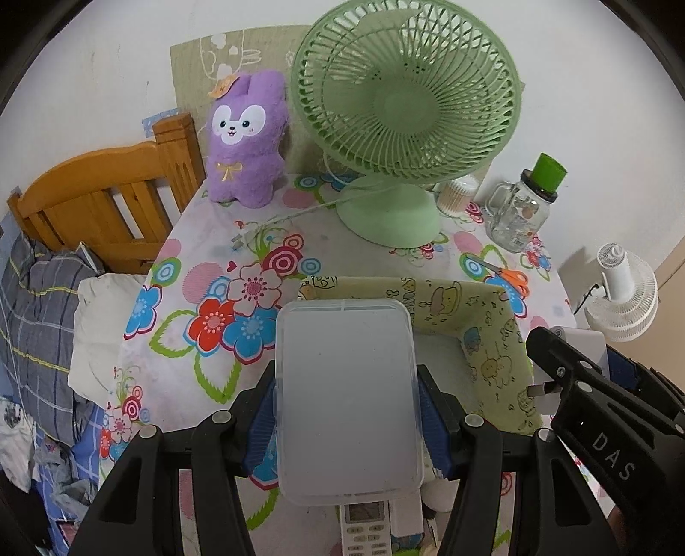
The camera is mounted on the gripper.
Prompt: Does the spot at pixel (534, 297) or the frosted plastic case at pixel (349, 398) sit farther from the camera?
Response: spot at pixel (534, 297)

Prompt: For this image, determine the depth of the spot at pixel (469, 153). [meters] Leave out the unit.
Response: 0.20

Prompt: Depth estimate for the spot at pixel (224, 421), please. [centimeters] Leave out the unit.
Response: 7

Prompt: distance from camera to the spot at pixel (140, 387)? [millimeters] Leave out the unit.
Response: 220

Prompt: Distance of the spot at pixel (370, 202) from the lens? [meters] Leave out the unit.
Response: 0.39

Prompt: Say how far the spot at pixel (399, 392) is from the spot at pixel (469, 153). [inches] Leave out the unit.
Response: 9

